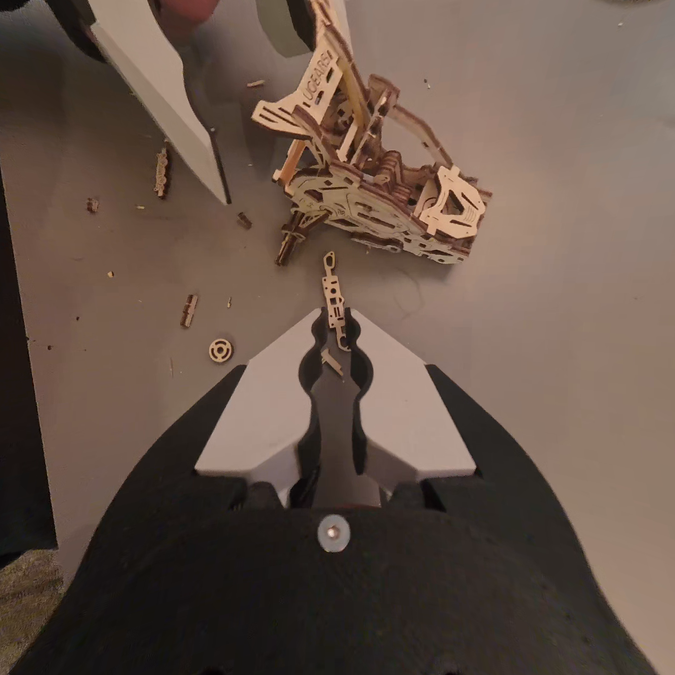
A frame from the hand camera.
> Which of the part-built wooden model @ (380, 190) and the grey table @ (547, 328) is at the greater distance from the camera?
The grey table.
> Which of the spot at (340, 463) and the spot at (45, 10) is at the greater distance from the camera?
The spot at (45, 10).
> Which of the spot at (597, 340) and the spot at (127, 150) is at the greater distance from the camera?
The spot at (127, 150).
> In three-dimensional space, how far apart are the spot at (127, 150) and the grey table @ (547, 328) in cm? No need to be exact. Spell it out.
Twenty-seven centimetres.
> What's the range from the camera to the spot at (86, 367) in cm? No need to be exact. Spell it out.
Seventeen centimetres.
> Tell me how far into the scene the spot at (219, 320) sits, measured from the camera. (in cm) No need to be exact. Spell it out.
Sixteen centimetres.
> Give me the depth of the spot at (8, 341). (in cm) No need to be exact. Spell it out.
Seventeen centimetres.
